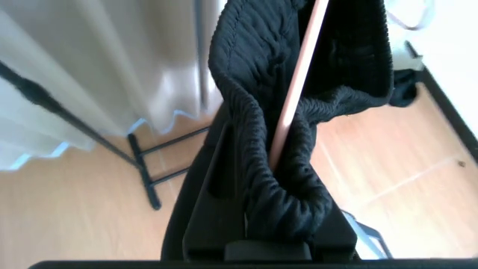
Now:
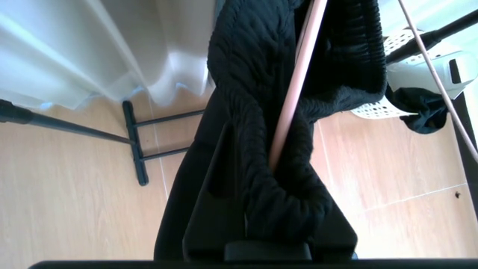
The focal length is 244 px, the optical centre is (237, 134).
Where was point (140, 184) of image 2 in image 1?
[153, 208]
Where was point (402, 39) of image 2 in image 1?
hidden
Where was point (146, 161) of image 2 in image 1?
[155, 186]
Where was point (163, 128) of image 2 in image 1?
[168, 152]
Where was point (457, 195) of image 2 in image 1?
[461, 164]
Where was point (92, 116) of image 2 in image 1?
[101, 153]
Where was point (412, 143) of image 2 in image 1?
[401, 124]
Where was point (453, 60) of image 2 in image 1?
[408, 42]
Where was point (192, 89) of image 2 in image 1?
[188, 114]
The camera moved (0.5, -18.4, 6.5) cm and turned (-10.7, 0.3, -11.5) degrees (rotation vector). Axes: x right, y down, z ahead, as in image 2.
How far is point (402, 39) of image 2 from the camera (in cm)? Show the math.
Match in image 1: hidden, so can't triangulate
Depth: about 113.2 cm
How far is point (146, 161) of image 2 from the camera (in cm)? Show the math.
Match in image 1: (155, 186)
Lens distortion: small
Without the rotation = (155, 186) rotated by (10.7, -0.3, 11.5) degrees = (151, 123)
Parallax in y = 123 - 161 = -38 px
Pixels from centre = 123 - 134 = -11 px
Depth = (focal length * move down - pixels from centre * move ahead) / parallax = (244 * (-18.4) - (-11) * 6.5) / (-38) = (-4489.6 - (-71.5)) / (-38) = -4418.1 / (-38) = 116.3 cm
